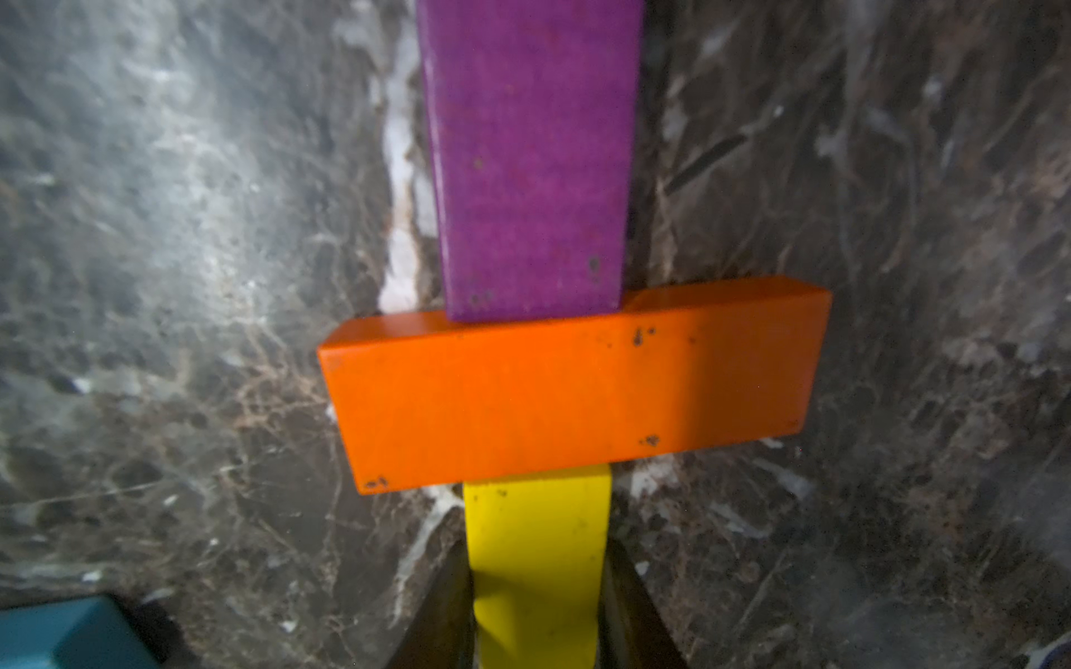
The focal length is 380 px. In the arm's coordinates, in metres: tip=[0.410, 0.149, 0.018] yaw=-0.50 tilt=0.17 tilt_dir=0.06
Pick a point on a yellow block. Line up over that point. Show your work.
Yellow block: pixel (536, 532)
Spot straight below the gripper: (532, 557)
Error right in the picture ≈ -0.001 m
Error up in the picture ≈ 0.020 m
Picture right, in the arm's axes = (cos(yaw), sin(yaw)) = (cos(-0.50), sin(-0.50)) = (0.878, -0.479)
Picture up, in the arm's axes = (-sin(yaw), cos(yaw)) = (0.479, 0.878)
Move = error right × picture right + error up × picture up = -0.001 × (0.878, -0.479) + 0.020 × (0.479, 0.878) = (0.009, 0.018) m
New position = tip + move = (0.410, 0.149) + (0.009, 0.018) = (0.419, 0.167) m
Distance to move = √(0.009² + 0.018²) = 0.02012 m
Lined up before the move (within 0.02 m)? 0.02012 ≥ 0.02, so no
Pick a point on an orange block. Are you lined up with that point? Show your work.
Orange block: pixel (573, 382)
Spot straight below the gripper: (532, 557)
Error right in the picture ≈ 0.006 m
Error up in the picture ≈ 0.052 m
Picture right, in the arm's axes = (cos(yaw), sin(yaw)) = (cos(-0.50), sin(-0.50)) = (0.878, -0.479)
Picture up, in the arm's axes = (-sin(yaw), cos(yaw)) = (0.479, 0.878)
Move = error right × picture right + error up × picture up = 0.006 × (0.878, -0.479) + 0.052 × (0.479, 0.878) = (0.030, 0.043) m
New position = tip + move = (0.410, 0.149) + (0.030, 0.043) = (0.440, 0.192) m
Distance to move = √(0.030² + 0.043²) = 0.052 m
Lined up (within 0.02 m)? 0.052 ≥ 0.02, so no
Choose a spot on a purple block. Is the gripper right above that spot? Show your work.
Purple block: pixel (530, 163)
Spot straight below the gripper: (532, 557)
Error right in the picture ≈ -0.003 m
Error up in the picture ≈ 0.085 m
Picture right, in the arm's axes = (cos(yaw), sin(yaw)) = (cos(-0.50), sin(-0.50)) = (0.878, -0.479)
Picture up, in the arm's axes = (-sin(yaw), cos(yaw)) = (0.479, 0.878)
Move = error right × picture right + error up × picture up = -0.003 × (0.878, -0.479) + 0.085 × (0.479, 0.878) = (0.038, 0.076) m
New position = tip + move = (0.410, 0.149) + (0.038, 0.076) = (0.448, 0.225) m
Distance to move = √(0.038² + 0.076²) = 0.085 m
Lined up (within 0.02 m)? 0.085 ≥ 0.02, so no
